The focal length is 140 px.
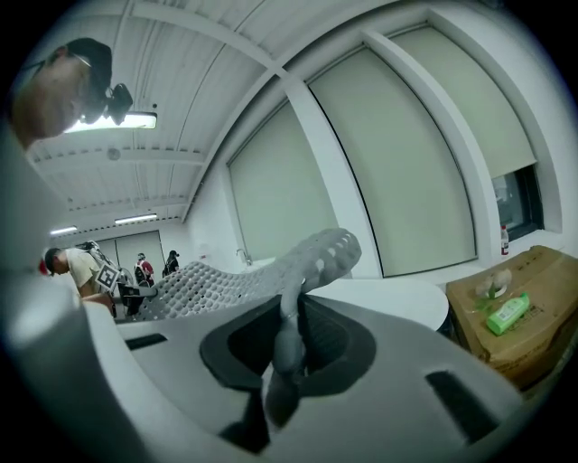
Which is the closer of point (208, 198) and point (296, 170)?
point (296, 170)

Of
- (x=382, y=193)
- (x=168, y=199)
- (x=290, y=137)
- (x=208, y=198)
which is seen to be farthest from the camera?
(x=168, y=199)

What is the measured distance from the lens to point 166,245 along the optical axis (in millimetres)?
3602

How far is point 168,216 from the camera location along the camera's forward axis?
3.702m

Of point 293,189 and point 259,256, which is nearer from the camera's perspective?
point 293,189

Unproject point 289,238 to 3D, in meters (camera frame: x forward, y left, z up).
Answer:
(1.486, 0.020, -0.105)

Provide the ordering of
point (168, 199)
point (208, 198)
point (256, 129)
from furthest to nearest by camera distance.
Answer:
point (168, 199)
point (208, 198)
point (256, 129)

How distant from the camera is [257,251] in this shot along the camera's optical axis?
1863 millimetres

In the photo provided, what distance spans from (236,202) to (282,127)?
127.3 centimetres

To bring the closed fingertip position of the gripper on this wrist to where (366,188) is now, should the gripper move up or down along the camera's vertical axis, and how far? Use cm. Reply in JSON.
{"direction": "up", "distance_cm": 35.8}

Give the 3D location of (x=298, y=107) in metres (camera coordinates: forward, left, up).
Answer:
(1.028, -0.067, 1.137)

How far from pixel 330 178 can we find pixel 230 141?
1.620 meters

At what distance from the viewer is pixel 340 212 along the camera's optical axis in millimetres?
987

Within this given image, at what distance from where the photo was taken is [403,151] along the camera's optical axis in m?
0.723

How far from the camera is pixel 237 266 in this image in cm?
204.6

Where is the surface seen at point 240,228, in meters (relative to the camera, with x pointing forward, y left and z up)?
(2.039, 0.783, 0.005)

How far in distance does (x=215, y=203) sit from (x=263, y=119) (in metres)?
1.586

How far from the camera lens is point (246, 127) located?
4.869 ft

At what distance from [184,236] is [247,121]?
14.657ft

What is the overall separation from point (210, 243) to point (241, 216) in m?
1.279

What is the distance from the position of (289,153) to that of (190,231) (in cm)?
423.0

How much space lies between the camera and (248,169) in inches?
69.21

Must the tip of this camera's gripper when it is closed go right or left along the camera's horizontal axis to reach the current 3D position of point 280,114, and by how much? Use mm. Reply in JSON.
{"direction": "left", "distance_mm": 118}

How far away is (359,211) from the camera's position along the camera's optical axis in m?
0.901

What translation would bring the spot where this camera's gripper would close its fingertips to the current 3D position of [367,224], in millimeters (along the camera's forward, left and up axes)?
(783, -541, 81)

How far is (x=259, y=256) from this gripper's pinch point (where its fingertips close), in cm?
183.0

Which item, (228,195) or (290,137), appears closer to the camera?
(290,137)
